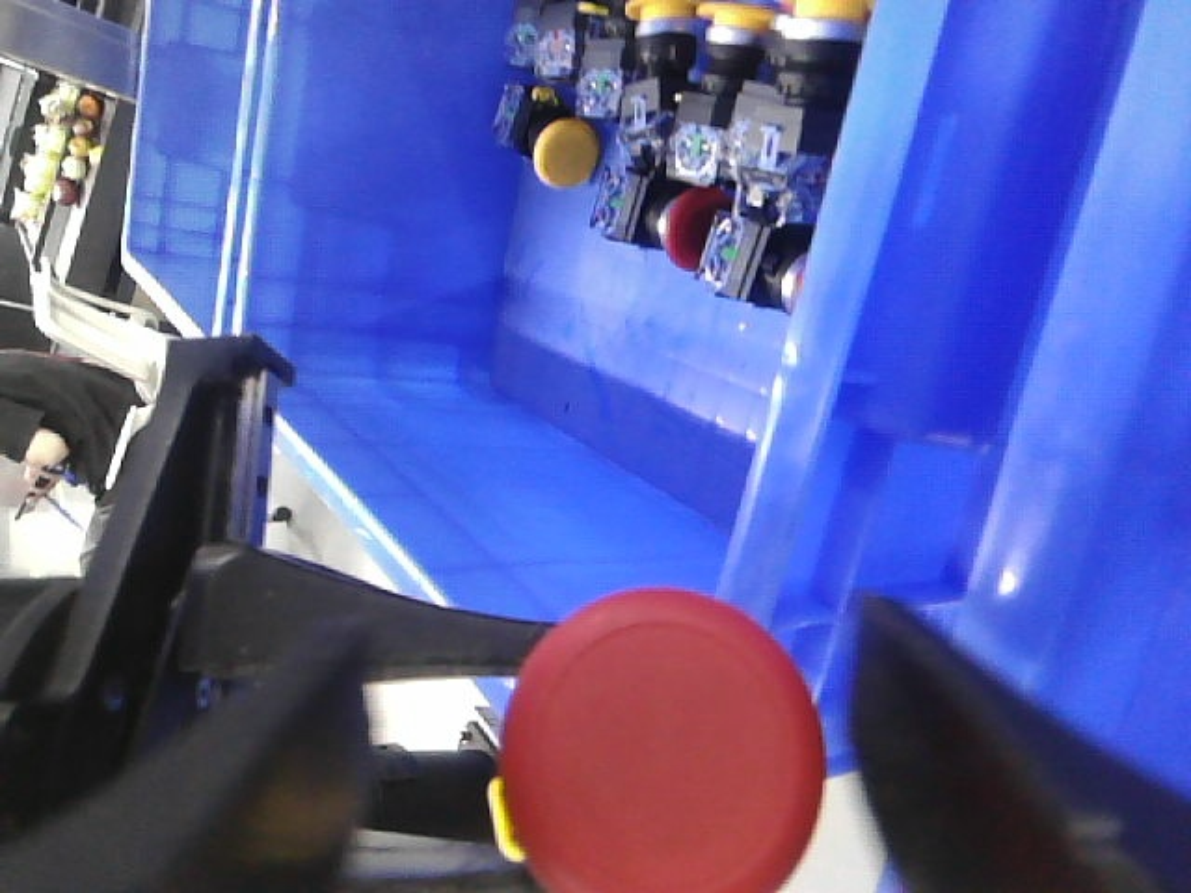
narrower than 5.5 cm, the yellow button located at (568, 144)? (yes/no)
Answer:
yes
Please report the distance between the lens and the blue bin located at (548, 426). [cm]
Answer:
54.7
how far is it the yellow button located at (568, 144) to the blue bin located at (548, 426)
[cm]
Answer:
16.3
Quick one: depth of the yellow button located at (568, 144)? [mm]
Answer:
505
